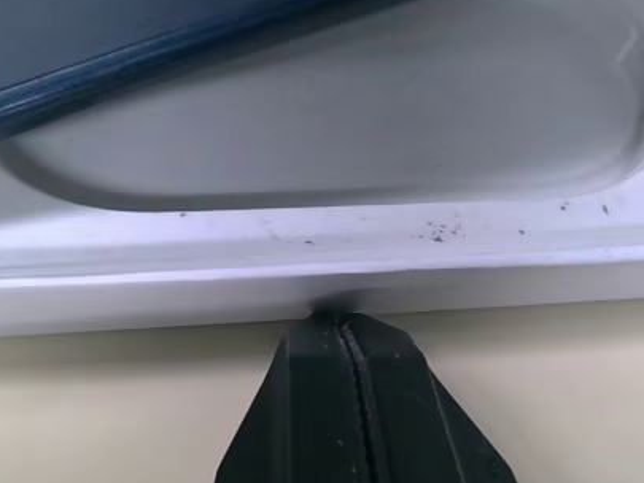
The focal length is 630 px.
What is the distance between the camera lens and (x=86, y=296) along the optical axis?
0.287 ft

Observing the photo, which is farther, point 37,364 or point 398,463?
point 37,364

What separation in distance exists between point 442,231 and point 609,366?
0.035 m

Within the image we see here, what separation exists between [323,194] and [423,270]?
23mm

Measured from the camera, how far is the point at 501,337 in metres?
0.100

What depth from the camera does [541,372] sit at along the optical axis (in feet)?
0.326

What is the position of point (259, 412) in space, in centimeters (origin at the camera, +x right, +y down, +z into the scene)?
(-0.7, 1.9, 6.9)

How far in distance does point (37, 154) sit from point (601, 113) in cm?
10.0

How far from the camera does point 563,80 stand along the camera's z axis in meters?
0.123

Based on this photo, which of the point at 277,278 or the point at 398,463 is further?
the point at 277,278

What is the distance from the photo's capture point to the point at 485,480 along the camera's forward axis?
62 millimetres

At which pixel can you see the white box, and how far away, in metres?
[259, 253], 0.096 metres

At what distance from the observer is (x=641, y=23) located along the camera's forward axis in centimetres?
13.0

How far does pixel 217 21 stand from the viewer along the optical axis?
8.5 cm

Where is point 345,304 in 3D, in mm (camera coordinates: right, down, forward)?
(3, 9, 93)

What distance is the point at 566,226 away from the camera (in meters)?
0.102

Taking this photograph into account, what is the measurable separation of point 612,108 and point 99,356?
4.04 inches
